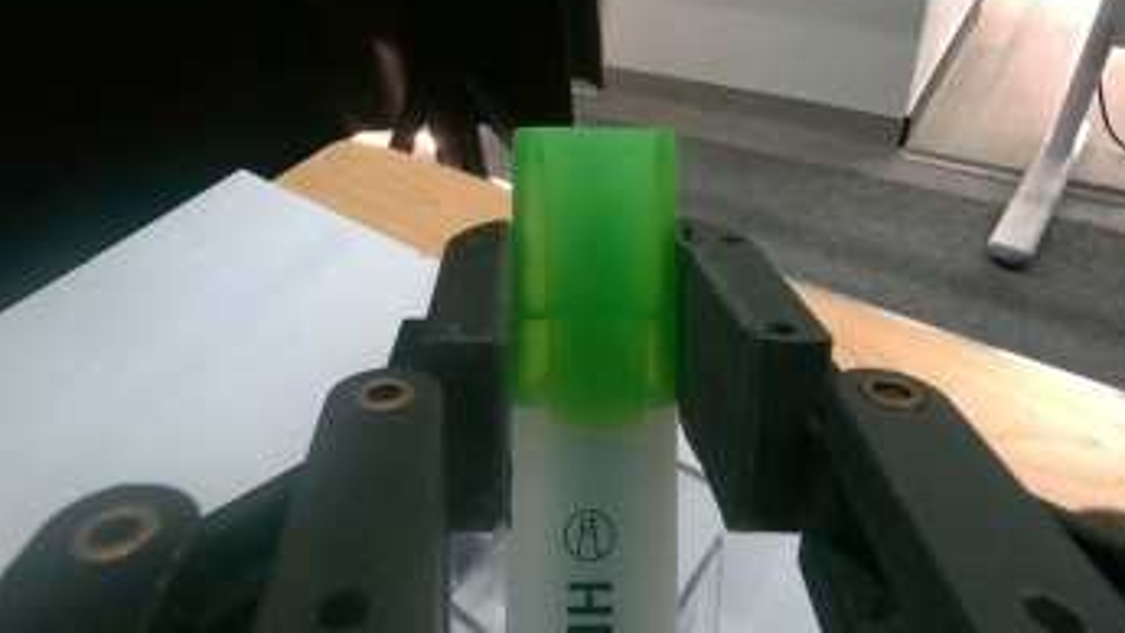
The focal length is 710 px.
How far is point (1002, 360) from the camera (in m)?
0.332
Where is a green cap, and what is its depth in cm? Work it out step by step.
Location: (595, 344)
Edges: (595, 128), (595, 422)
Size in the image = 422 - 128 = 294 px
Physical size ≈ 3.9 cm
Distance = focal length · physical size / size in the image = 710 · 3.9 / 294 = 9.4 cm
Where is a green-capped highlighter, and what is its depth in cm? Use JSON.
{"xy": [591, 559], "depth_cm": 9.3}
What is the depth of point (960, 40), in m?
1.811
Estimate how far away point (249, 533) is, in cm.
6.4
